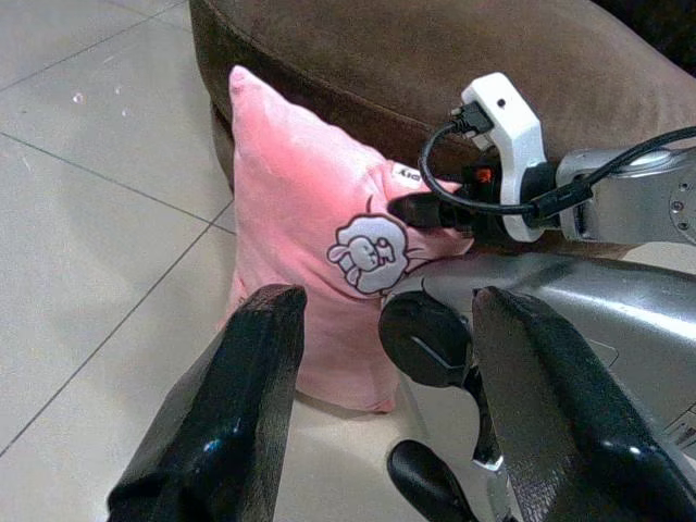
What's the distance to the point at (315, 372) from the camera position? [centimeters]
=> 56.7 centimeters.
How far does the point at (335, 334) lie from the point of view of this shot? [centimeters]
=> 48.0 centimeters.
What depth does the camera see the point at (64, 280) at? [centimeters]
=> 66.4 centimeters.
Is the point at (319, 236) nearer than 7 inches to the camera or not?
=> Nope.
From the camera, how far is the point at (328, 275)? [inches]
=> 16.9 inches.
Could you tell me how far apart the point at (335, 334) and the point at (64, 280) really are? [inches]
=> 18.0 inches.
